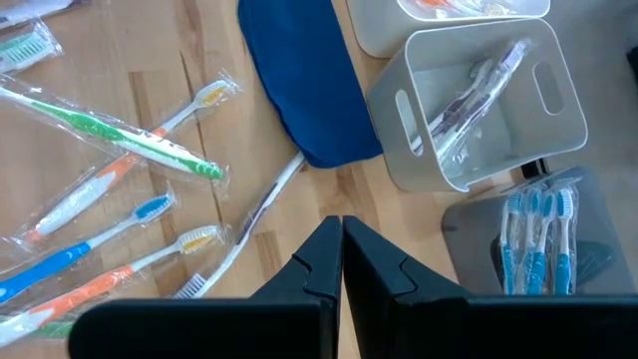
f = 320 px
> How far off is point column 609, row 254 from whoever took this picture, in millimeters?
Close to 321 mm.
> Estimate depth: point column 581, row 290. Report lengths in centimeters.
Roughly 34.1 cm.
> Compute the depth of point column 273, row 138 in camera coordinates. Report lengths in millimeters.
295 mm or so.
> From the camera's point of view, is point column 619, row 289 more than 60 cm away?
no
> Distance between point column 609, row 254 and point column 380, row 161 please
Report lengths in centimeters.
Around 24.7 cm, point to point.
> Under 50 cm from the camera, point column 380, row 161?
yes
